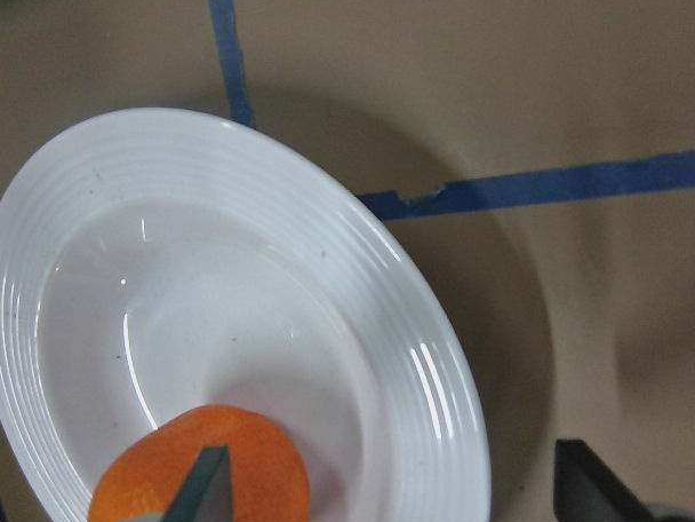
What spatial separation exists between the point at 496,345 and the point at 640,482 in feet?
0.20

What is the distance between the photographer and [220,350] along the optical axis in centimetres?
21.4

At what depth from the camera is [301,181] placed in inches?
6.02

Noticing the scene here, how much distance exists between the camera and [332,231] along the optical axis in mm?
154

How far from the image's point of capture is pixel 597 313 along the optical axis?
6.20 inches

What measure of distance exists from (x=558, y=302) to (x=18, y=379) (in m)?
0.23

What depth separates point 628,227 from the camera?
148mm

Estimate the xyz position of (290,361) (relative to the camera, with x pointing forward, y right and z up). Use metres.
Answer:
(0.200, -0.021, -0.038)

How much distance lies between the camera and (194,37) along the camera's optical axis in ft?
0.63

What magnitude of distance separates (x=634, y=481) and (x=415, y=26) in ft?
0.51

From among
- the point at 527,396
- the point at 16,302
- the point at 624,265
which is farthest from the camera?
the point at 16,302

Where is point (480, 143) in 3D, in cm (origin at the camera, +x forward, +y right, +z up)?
(16.0, 4.0, 3.5)

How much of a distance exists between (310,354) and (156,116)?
9.6 centimetres

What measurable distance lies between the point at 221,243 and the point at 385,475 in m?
0.10

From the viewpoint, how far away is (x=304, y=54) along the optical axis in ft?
0.58

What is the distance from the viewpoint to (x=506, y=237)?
16.3 centimetres

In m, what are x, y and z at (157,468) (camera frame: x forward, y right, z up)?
(0.169, -0.060, -0.066)

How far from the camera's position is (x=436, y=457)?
0.16 meters

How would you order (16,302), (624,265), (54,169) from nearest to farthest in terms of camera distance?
(624,265)
(54,169)
(16,302)

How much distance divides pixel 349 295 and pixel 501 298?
49 millimetres

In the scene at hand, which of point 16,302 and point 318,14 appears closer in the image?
point 318,14

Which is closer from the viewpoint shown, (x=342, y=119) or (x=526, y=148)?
(x=526, y=148)
